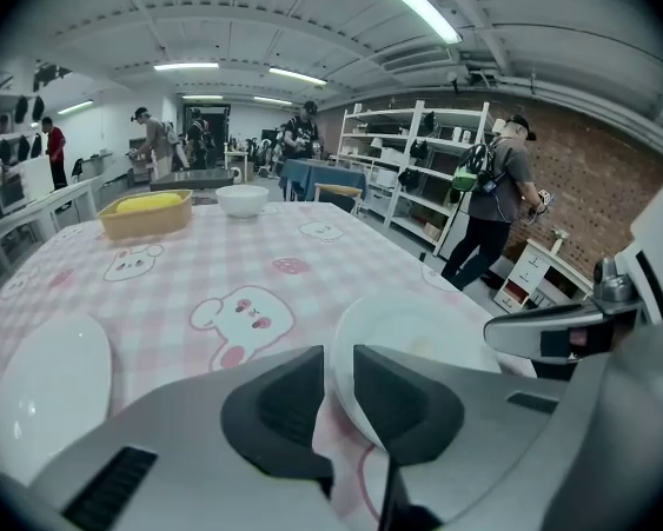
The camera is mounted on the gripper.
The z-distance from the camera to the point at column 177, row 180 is 98 centimetres.
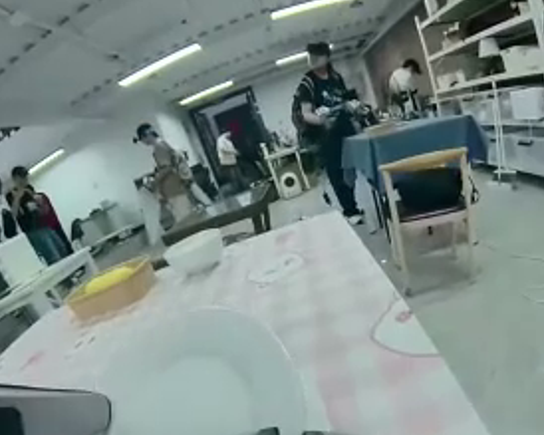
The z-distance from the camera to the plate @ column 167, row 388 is 14 centimetres.
